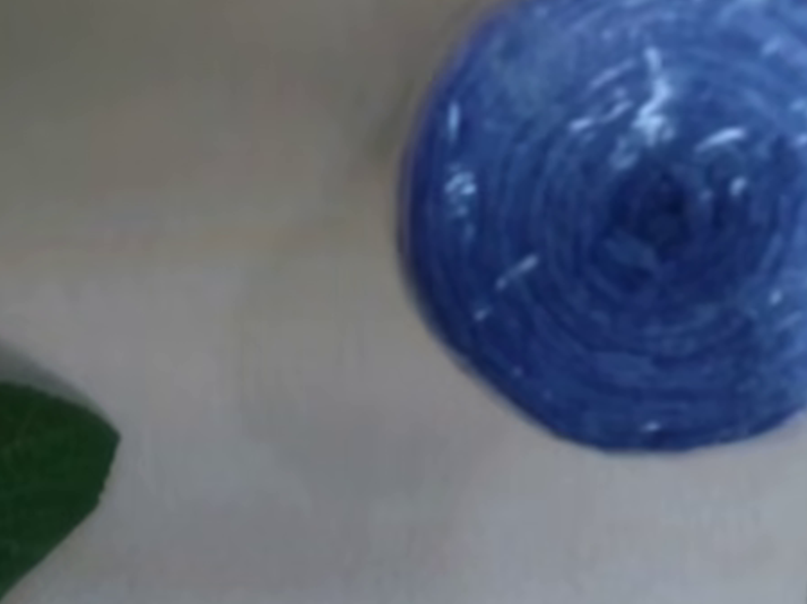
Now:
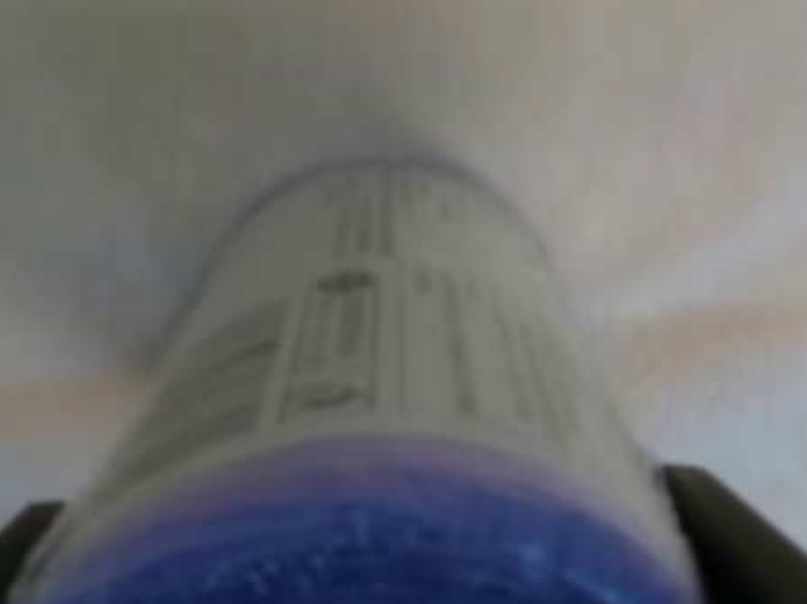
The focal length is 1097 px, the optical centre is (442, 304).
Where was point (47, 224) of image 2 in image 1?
[322, 35]
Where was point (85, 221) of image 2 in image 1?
[351, 34]
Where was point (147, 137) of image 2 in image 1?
out of view
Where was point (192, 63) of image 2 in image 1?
out of view
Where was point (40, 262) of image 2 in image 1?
[313, 66]
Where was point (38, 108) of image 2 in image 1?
out of view
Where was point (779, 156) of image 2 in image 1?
out of view
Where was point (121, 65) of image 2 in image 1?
out of view
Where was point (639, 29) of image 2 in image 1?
out of view
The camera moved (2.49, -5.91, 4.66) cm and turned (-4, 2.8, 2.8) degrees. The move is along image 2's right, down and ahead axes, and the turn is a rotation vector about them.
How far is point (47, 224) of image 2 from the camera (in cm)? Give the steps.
Match in image 1: (322, 35)
Lens distortion: small
Without the rotation = (322, 35) rotated by (4, -2.8, -2.8) degrees = (249, -42)
Disparity in y = -42 − 224 = -266 px
Pixels from centre = -42 − 304 = -346 px
Depth = (focal length × move down − pixels from centre × move ahead) ÷ disparity = (1097 × (-5.91) − (-346) × 4.66) ÷ (-266) = (-6483.27 − (-1612.36)) ÷ (-266) = -4870.91 ÷ (-266) = 18.3 cm
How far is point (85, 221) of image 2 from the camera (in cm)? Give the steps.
Match in image 1: (351, 34)
Lens distortion: small
Without the rotation = (351, 34) rotated by (4, -2.8, -2.8) degrees = (279, -44)
Disparity in y = -44 − 221 = -265 px
Pixels from centre = -44 − 304 = -348 px
Depth = (focal length × move down − pixels from centre × move ahead) ÷ disparity = (1097 × (-5.91) − (-348) × 4.66) ÷ (-265) = (-6483.27 − (-1621.68)) ÷ (-265) = -4861.59 ÷ (-265) = 18.3 cm
